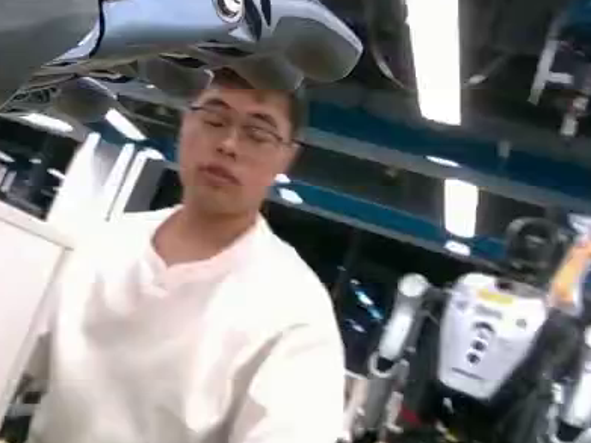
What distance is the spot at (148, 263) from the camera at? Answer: 96.5 centimeters
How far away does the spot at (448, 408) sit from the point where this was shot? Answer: 211.4 centimeters
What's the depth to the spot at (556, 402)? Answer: 194.4 centimeters
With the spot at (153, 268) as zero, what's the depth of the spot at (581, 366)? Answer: 93.4 centimeters
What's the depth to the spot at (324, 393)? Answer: 85.6 centimeters
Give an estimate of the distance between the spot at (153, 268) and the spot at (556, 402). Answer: 141.5 centimeters
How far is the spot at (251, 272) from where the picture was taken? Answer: 94.5 centimeters
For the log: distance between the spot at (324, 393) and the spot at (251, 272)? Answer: 19.8 centimeters
